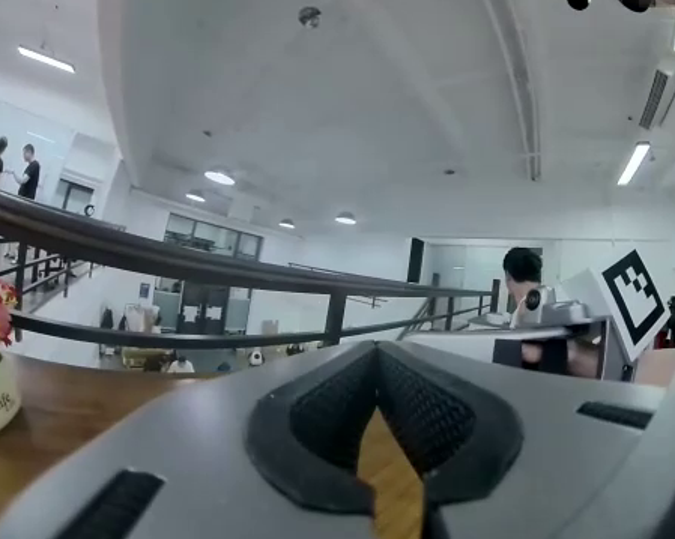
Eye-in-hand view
Query: Estimate depth: point (505, 335).
Result: 0.4ft
Query: Given point (450, 218) and point (314, 42), return the one closer to the camera.
Result: point (314, 42)
Query: Of point (322, 68) and point (588, 183), which lies nearer to the camera?
Result: point (322, 68)
Query: Estimate depth: point (274, 257).
Result: 22.3ft
Query: What's the z-distance of point (241, 236) from the camera?
Result: 22.2ft
Query: Could you tell me how far apart point (322, 68) and point (241, 236) really are?
Result: 17.9ft
